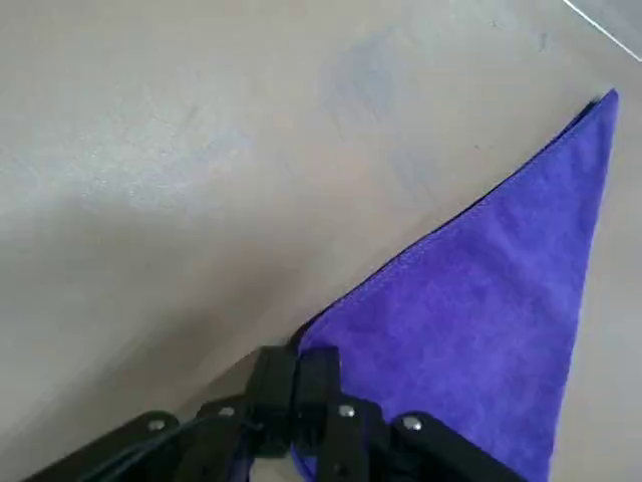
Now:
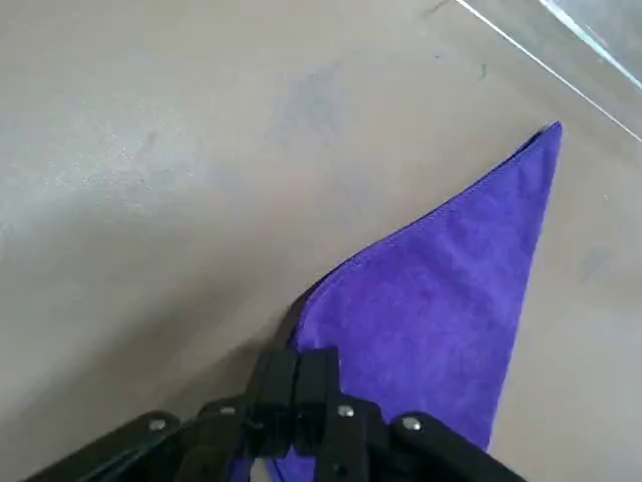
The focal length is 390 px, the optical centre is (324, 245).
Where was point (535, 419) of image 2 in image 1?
[599, 424]
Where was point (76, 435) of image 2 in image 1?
hidden
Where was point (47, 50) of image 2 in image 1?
[85, 16]
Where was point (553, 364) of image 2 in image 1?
[617, 363]
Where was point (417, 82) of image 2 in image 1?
[474, 55]
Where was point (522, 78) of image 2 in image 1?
[584, 50]
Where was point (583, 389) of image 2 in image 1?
out of view
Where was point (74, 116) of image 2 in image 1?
[114, 89]
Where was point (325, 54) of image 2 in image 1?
[378, 23]
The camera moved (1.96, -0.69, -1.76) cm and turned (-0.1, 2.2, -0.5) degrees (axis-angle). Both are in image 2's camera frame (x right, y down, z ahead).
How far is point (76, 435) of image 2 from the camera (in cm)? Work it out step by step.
Same point in image 1: hidden, so can't triangulate
Depth ≈ 16.7 cm
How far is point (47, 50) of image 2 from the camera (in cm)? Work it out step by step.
Same point in image 1: (85, 16)
Lens distortion: small
Corrected for the turn = (85, 16) rotated by (0.1, -2.2, 0.5) degrees = (66, 7)
Disparity in y = 7 − 50 = -43 px
Pixels from centre = 7 − 245 = -238 px
Depth = (focal length × move down − pixels from centre × move ahead) / disparity = (390 × (-0.69) − (-238) × (-1.76)) / (-43) = (-269.1 − 418.88) / (-43) = -687.98 / (-43) = 16.0 cm
